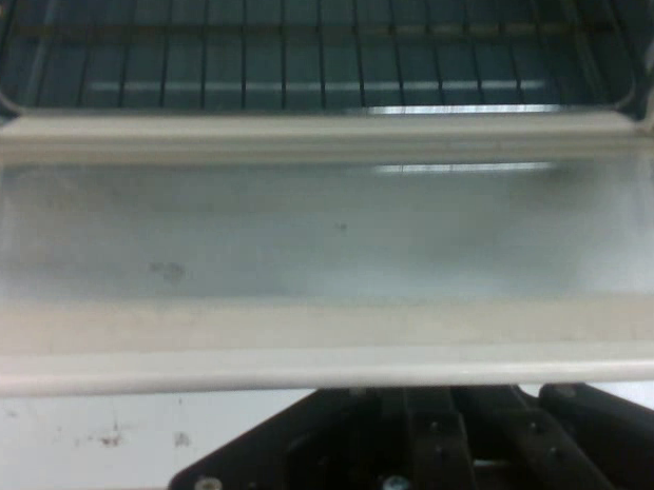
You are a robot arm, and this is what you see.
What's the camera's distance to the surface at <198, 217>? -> 366 millimeters.
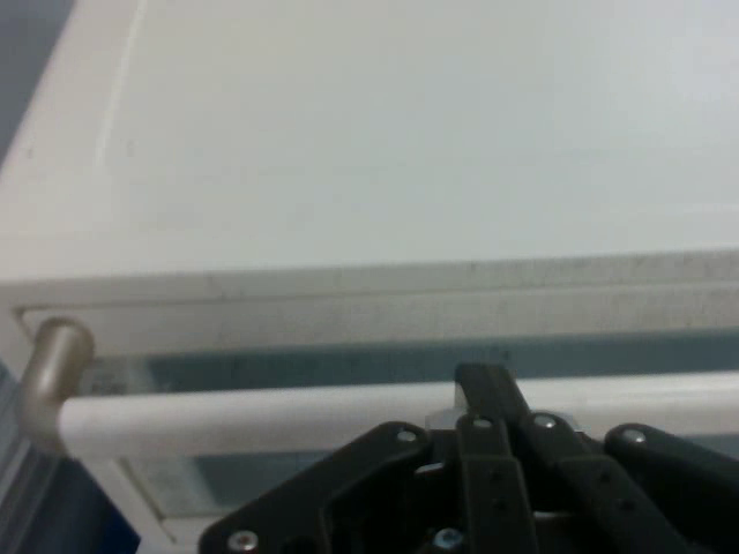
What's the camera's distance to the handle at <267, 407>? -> 236 millimeters.
